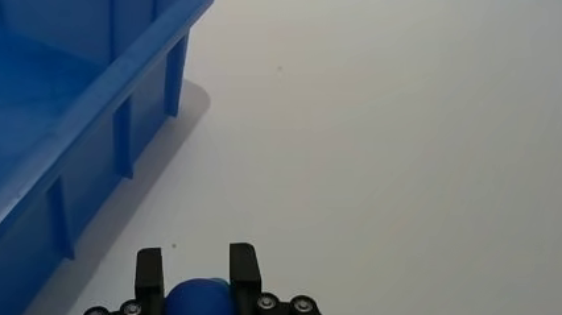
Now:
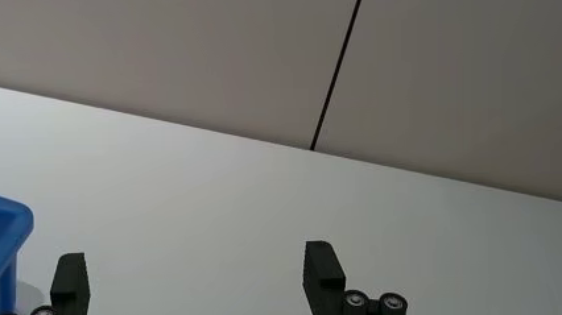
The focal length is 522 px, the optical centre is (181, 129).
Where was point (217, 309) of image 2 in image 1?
[422, 145]
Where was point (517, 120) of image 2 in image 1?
out of view
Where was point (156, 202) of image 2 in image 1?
[345, 19]
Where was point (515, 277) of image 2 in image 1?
out of view
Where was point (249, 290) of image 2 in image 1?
[465, 132]
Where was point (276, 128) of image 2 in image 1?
out of view
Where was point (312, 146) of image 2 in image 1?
out of view
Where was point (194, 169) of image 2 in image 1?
out of view
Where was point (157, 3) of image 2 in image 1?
out of view
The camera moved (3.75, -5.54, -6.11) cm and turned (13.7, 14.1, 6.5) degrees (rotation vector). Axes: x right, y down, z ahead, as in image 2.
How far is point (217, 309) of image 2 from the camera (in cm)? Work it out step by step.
Match in image 1: (422, 145)
Lens distortion: small
Without the rotation = (422, 145) rotated by (-13.7, -14.1, -6.5) degrees = (291, 248)
Shift in x = 291 - 217 = 74 px
Pixels from centre = 291 - 181 = 110 px
Depth = (focal length × move right - pixels from centre × move ahead) / shift = (522 × 3.75 - 110 × (-6.11)) / 74 = (1957.5 - (-672.1)) / 74 = 2629.6 / 74 = 35.5 cm
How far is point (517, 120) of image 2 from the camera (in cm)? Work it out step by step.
Match in image 1: out of view, so can't triangulate
Depth ≈ 51.7 cm
